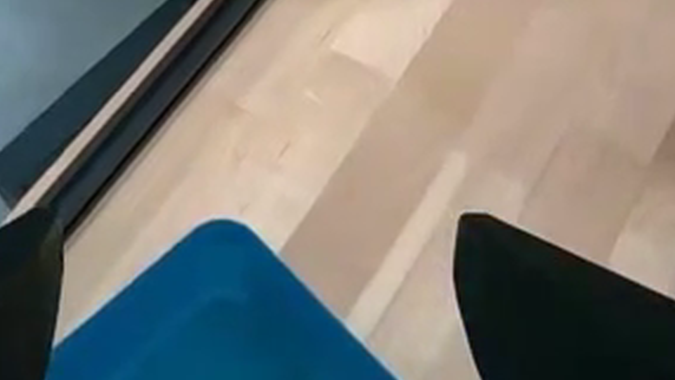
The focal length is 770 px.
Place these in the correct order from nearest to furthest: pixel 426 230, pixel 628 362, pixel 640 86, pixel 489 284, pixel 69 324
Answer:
1. pixel 628 362
2. pixel 489 284
3. pixel 69 324
4. pixel 426 230
5. pixel 640 86

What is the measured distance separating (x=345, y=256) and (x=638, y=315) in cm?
33.9

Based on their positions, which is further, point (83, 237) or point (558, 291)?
point (83, 237)

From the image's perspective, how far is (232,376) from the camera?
15.20 inches

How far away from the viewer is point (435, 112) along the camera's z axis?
1.524 feet

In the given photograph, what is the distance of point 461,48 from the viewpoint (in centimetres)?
48.6

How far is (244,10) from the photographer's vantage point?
0.47m

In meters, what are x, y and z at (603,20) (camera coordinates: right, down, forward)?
(0.161, -0.107, 0.505)

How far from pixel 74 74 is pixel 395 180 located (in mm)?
1141

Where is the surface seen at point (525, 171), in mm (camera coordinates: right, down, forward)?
(101, -12, 453)

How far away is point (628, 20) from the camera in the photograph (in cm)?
50.8

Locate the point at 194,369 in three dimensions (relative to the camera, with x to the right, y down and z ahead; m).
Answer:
(-0.072, 0.089, 0.386)

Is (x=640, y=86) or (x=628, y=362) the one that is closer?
(x=628, y=362)

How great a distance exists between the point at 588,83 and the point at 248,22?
0.20 m

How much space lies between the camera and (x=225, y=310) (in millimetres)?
399

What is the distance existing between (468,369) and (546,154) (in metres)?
0.13

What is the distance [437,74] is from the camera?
476 mm

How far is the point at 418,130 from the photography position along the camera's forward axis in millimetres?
458

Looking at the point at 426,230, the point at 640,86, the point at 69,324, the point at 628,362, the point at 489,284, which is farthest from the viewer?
the point at 640,86

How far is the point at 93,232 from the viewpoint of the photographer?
0.41 metres

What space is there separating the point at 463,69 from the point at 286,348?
201 mm

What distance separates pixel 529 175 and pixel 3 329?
0.40 meters

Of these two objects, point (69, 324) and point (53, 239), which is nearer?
point (53, 239)
